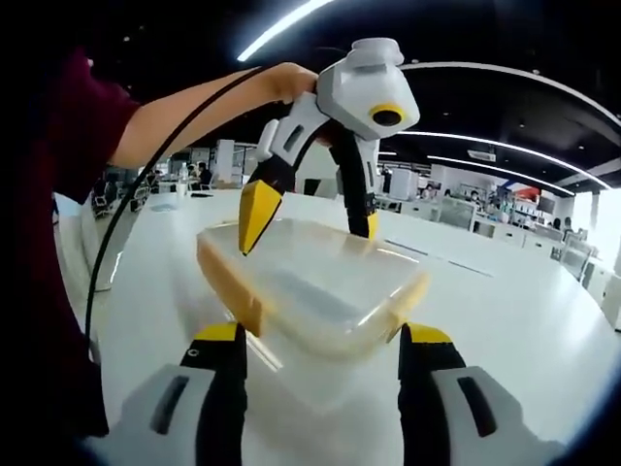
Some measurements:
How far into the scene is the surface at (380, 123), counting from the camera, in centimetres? approx. 14.4 cm
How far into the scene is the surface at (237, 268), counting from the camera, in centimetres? approx. 12.5 cm
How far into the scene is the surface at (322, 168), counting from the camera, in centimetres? approx. 324.1 cm
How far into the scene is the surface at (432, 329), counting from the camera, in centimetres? approx. 9.2 cm
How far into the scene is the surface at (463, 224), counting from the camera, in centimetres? approx. 181.8 cm
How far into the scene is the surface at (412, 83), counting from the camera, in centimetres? approx. 242.2 cm
